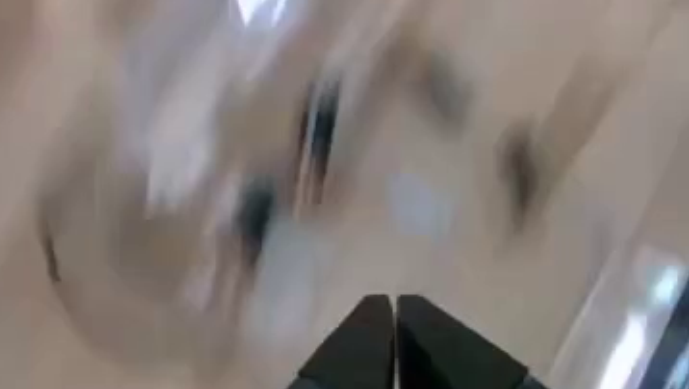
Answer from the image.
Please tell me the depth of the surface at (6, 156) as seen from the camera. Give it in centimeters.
23.8cm.
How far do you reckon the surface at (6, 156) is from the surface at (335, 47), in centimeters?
14.5cm.
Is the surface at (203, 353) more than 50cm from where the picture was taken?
No.
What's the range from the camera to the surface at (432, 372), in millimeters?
77mm.
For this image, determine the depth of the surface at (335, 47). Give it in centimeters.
28.8cm.
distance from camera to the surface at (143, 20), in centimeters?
25.6cm.
